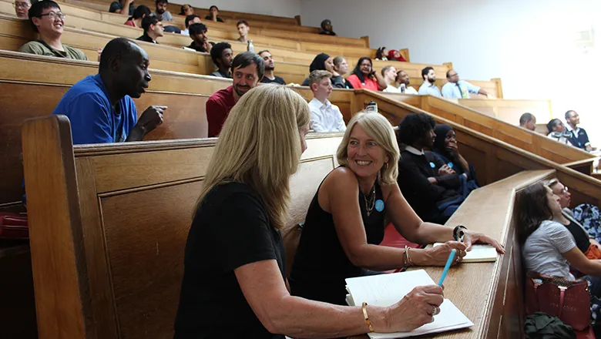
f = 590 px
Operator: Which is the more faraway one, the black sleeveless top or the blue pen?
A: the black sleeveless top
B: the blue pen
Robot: A
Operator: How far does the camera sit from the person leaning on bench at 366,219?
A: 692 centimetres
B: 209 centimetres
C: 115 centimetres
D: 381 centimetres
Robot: B
